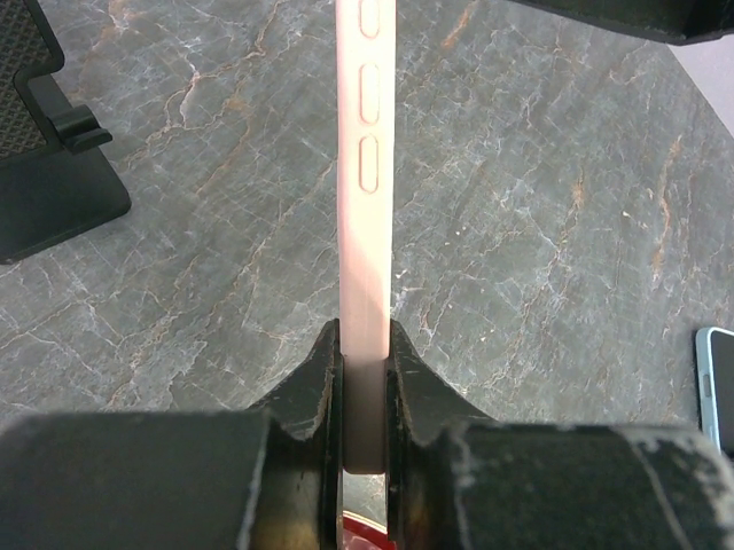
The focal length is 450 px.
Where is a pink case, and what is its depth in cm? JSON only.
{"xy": [365, 22], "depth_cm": 8.7}
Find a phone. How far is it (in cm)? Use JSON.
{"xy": [715, 343], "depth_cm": 39.0}
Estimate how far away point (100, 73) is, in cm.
25.6
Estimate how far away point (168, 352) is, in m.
0.236
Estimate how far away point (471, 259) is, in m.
0.325
